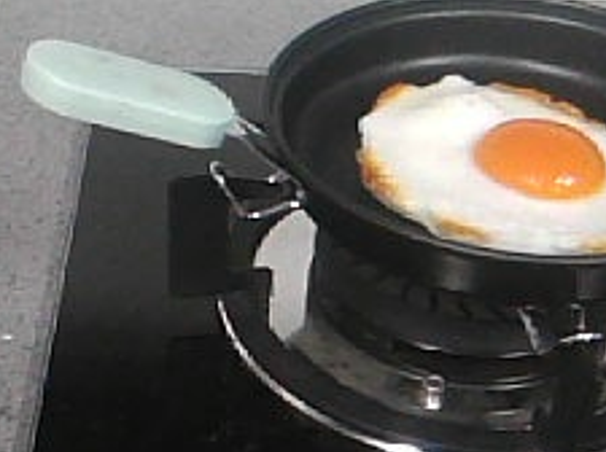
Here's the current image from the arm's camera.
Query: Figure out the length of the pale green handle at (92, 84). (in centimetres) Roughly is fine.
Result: 7
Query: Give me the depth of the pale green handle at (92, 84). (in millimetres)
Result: 379
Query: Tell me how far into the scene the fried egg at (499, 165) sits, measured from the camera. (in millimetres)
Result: 422
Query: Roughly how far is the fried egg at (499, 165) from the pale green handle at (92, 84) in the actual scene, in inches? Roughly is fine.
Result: 5
